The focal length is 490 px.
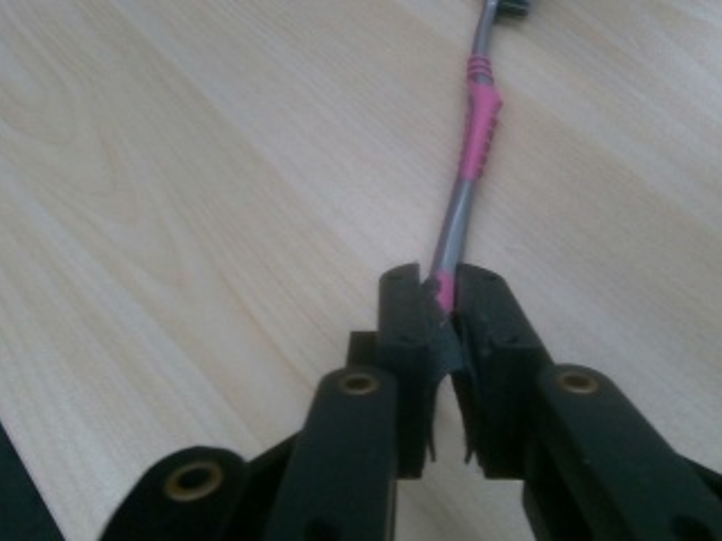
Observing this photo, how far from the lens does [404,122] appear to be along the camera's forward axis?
0.170 m

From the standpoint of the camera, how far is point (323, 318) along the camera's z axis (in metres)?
0.148

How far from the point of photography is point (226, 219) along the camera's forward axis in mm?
165

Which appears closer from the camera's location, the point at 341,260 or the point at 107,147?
the point at 341,260

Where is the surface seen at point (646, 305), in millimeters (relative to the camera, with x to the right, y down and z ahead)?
(83, 10, 137)

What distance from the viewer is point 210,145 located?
176 mm

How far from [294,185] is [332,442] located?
4.71 inches

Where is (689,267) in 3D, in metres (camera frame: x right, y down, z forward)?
(0.098, -0.001, 0.140)

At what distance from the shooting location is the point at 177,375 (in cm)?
14.7

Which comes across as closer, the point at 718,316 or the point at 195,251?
the point at 718,316

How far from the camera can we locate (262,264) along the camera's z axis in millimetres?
157

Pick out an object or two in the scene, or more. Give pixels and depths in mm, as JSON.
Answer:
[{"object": "toothbrush", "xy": [472, 145], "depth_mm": 158}]

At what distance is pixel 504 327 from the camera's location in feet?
0.254

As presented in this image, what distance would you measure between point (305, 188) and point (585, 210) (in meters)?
0.091

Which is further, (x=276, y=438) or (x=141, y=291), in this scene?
(x=141, y=291)

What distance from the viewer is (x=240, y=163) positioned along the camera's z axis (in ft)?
0.565

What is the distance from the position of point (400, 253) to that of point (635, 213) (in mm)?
75

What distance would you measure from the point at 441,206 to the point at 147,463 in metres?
0.114
